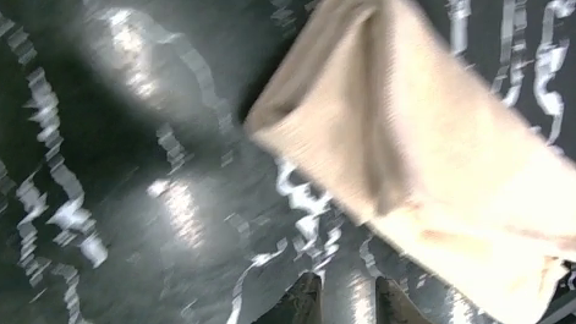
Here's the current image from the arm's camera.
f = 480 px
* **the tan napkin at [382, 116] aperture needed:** 93 millimeters
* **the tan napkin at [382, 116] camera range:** 185 millimeters
